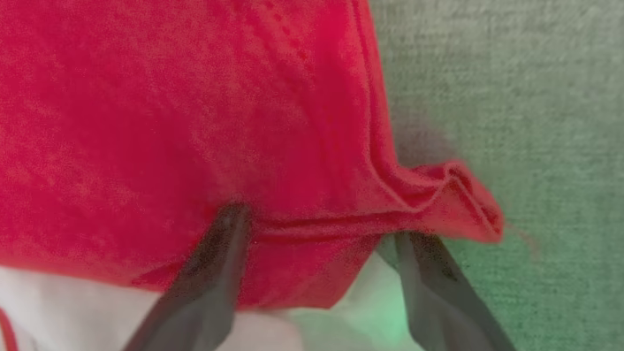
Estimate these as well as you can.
> Please report the distance between the lens and point (567,246). (in cm)
About 10 centimetres.
> Range to point (472,258), in cm?
About 10 centimetres.
> Need depth of point (64,1) from the camera. (in cm)
About 10 centimetres.
> Quick sanity check: point (109,228) more than 25 centimetres out from the camera?
No.
> Give the depth of point (621,307) relative to the camera. (in cm)
About 10 centimetres.
